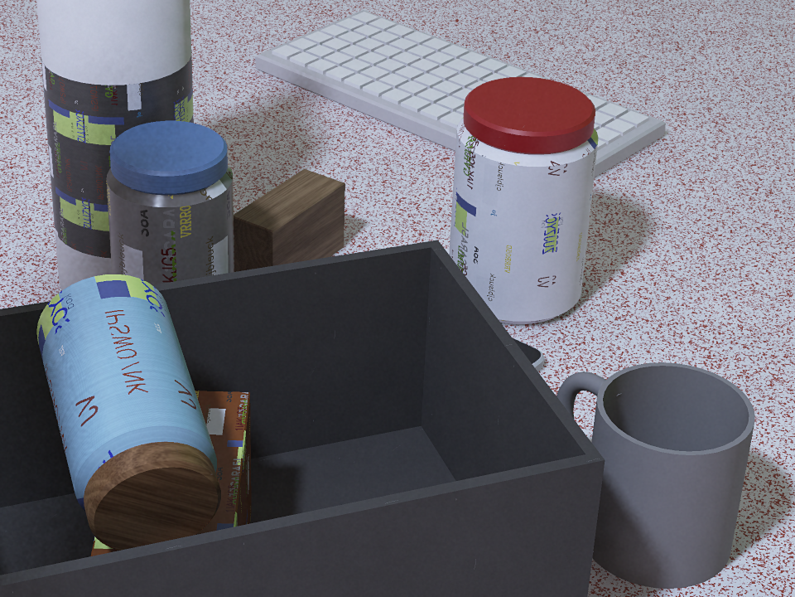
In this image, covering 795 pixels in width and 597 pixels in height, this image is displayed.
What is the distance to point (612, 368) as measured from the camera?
40.58 inches

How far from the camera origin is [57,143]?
1.015 metres

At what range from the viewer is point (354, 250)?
113.6 centimetres

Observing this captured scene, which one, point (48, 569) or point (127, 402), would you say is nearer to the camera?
point (48, 569)

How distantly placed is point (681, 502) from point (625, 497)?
0.090 feet

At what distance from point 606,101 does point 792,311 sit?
0.279m

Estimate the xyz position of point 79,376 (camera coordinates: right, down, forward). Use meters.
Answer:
(-0.140, 0.034, 0.757)

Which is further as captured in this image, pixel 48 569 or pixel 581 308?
pixel 581 308

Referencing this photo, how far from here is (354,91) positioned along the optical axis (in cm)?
130.9

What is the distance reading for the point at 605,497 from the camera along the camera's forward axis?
85.8cm

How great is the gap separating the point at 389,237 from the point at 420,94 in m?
0.190

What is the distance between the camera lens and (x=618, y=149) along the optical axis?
1.246m

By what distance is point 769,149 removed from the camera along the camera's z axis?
50.53 inches

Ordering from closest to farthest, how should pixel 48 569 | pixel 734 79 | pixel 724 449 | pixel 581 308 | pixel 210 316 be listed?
pixel 48 569 < pixel 724 449 < pixel 210 316 < pixel 581 308 < pixel 734 79

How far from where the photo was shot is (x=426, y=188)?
3.977 ft

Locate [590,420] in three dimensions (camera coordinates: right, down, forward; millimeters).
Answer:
(110, 70, 985)

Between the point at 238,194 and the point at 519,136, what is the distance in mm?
269
